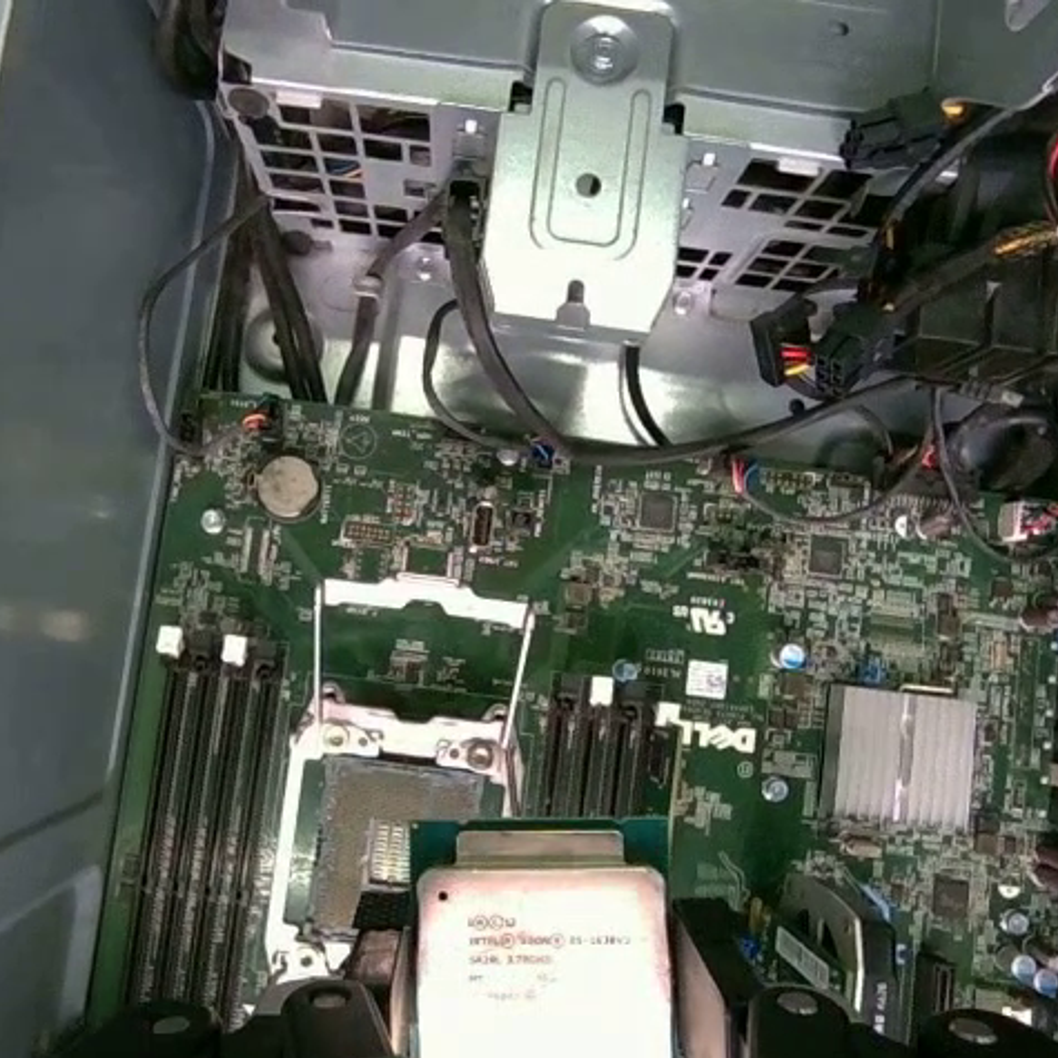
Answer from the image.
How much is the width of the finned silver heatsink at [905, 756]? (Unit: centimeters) 4.6 centimeters
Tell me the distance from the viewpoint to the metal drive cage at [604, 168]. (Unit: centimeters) 21.9 centimeters
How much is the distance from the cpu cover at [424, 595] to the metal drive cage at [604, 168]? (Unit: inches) 5.5 inches
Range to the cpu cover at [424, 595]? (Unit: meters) 0.291 meters
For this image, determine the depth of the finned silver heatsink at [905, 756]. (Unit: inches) 10.9 inches
